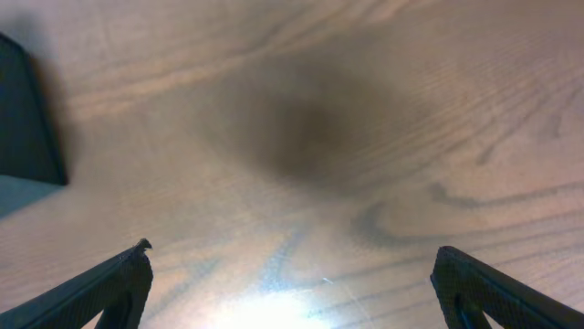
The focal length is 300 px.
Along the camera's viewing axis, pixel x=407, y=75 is 301 mm out.
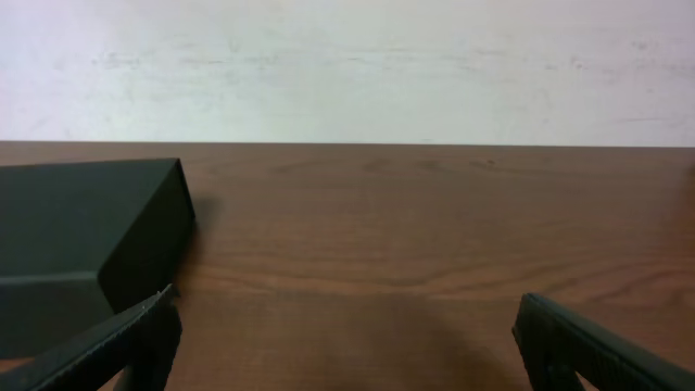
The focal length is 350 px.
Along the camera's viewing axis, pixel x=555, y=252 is 368 mm out.
